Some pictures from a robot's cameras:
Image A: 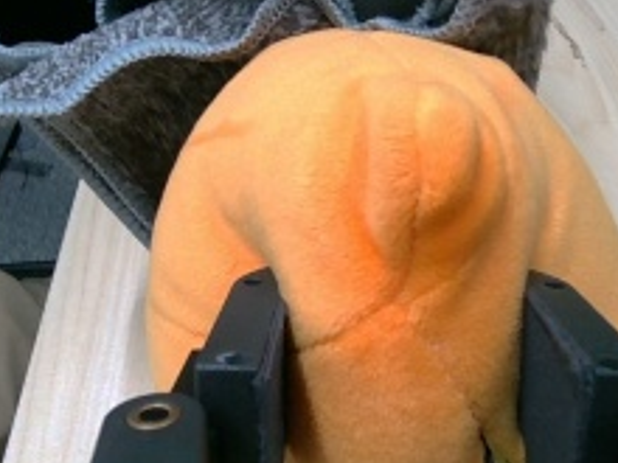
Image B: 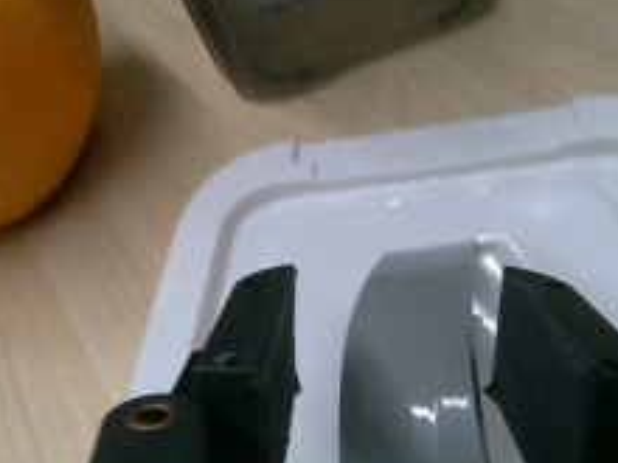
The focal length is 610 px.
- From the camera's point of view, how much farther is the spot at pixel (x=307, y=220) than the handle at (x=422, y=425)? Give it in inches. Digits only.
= 5
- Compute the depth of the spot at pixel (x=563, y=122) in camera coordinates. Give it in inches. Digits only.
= 8
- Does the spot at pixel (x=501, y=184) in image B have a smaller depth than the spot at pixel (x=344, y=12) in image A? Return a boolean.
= false
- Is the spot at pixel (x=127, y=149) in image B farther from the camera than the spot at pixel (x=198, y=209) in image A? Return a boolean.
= true
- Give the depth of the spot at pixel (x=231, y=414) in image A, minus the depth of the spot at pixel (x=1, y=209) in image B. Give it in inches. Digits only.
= -6
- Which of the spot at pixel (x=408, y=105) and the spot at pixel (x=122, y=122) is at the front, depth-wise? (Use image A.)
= spot at pixel (x=408, y=105)
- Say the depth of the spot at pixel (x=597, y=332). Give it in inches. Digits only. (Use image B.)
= 3
